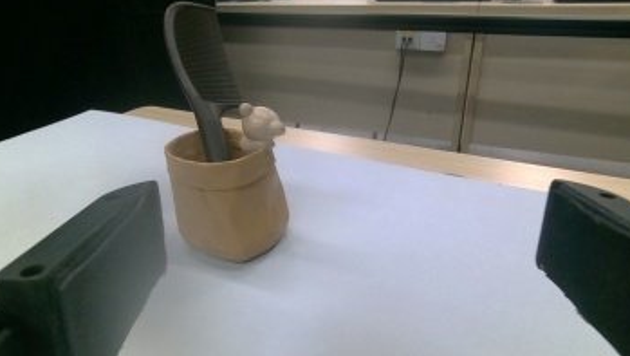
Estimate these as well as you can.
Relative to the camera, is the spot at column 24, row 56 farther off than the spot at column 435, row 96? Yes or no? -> no
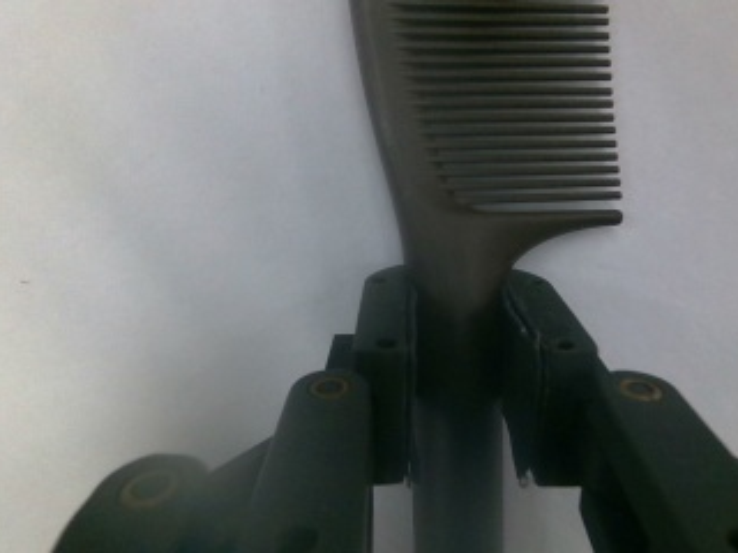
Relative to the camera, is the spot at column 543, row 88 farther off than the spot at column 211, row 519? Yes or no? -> yes
